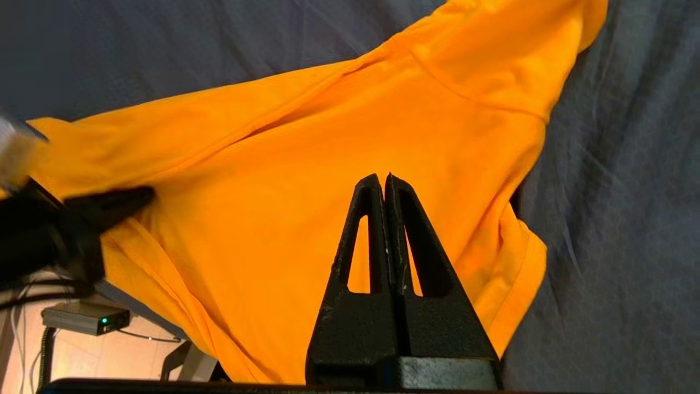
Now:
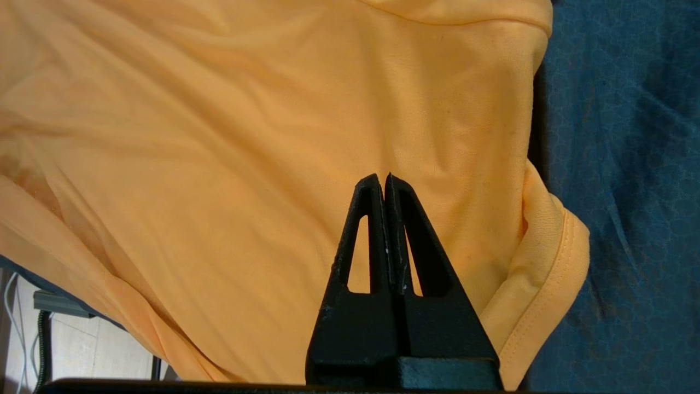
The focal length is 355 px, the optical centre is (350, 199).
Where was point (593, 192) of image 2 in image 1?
[552, 221]
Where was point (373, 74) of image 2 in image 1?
[395, 129]
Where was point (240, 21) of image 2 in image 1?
[295, 84]
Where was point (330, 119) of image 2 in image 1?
[360, 160]
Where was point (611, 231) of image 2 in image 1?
[565, 249]
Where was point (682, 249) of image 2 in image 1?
[611, 262]
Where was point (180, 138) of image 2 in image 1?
[240, 169]
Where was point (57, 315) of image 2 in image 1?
[62, 333]
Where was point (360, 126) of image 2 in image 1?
[383, 166]
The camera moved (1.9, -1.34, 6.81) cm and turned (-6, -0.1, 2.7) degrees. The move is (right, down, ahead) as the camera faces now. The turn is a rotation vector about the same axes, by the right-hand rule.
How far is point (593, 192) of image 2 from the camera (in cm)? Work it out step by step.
Match in image 1: (552, 221)
Lens distortion: small
Without the rotation = (552, 221) rotated by (6, 0.1, -2.7) degrees = (553, 174)
Shift in x = 553 - 593 = -40 px
Pixels from centre = 553 - 350 = 203 px
Depth = (focal length * move right - pixels from centre * move ahead) / shift = (355 * 1.9 - 203 * 6.81) / (-40) = (674.5 - 1382.43) / (-40) = -707.93 / (-40) = 17.7 cm
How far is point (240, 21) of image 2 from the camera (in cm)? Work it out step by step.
Match in image 1: (295, 84)
Lens distortion: small
Without the rotation = (295, 84) rotated by (6, 0.1, -2.7) degrees = (287, 44)
Shift in x = 287 - 240 = 47 px
Pixels from centre = 287 - 350 = -63 px
Depth = (focal length * move right - pixels from centre * move ahead) / shift = (355 * 1.9 - (-63) * 6.81) / 47 = (674.5 - (-429.03)) / 47 = 1103.53 / 47 = 23.5 cm
